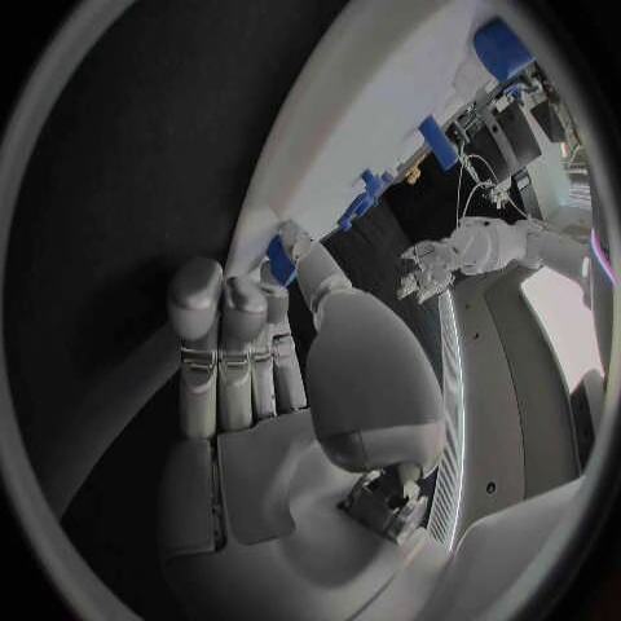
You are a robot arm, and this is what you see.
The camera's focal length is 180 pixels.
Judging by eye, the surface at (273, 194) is 6.5 cm from the camera.
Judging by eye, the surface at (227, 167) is 5.2 cm from the camera.
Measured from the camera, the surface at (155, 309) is 7.2 cm away.
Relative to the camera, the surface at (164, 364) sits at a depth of 12.9 cm.
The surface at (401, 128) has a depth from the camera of 7.7 cm.
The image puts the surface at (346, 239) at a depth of 126.6 cm.
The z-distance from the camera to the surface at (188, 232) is 6.0 cm.
